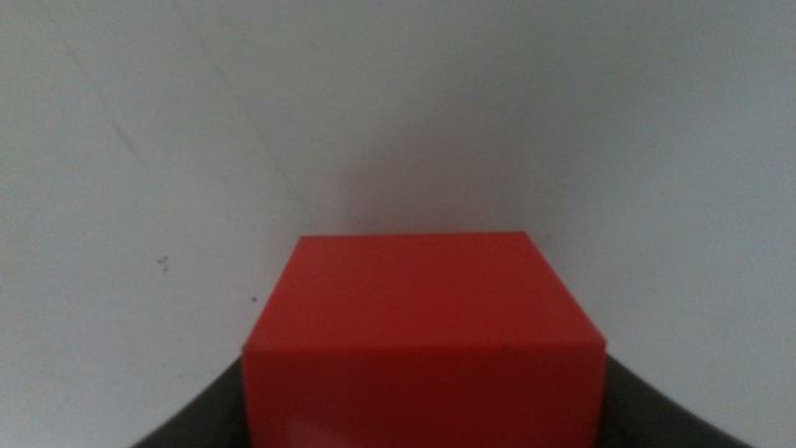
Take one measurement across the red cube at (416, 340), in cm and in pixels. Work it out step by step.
Physical size ≈ 5.5 cm
Edge pixels: (248, 340), (603, 340)
Apparent size = 603 − 248 = 355 px
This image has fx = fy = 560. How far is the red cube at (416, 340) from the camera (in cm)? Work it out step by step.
Distance = focal length × physical size / apparent size = 560 × 5.5 / 355 = 8.7 cm
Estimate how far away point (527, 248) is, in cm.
13.6
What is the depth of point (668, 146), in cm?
14.5
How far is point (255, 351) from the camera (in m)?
0.081
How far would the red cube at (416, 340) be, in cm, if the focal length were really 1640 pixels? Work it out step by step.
Distance = focal length × physical size / apparent size = 1640 × 5.5 / 355 = 25.4 cm
